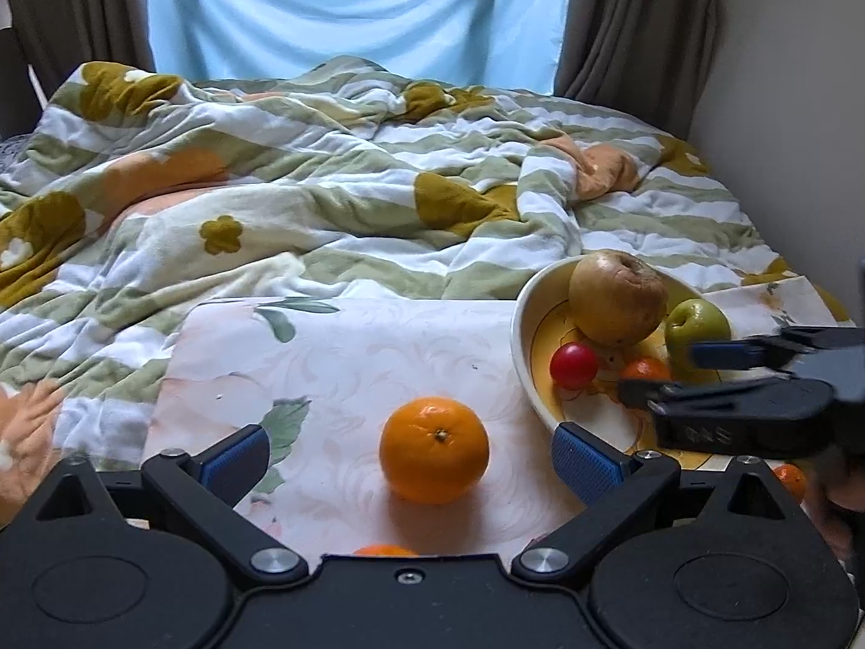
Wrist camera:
Suppose the large orange seen at (434,448) slid a tiny bit left within the picture. Would its on-screen distance from the tomato seen at (574,366) grow?
Answer: yes
In which direction, rightward or leftward from the camera, would a sideways sweep of the large orange seen at (434,448) bring it into contact with the tomato seen at (574,366)?
Answer: rightward
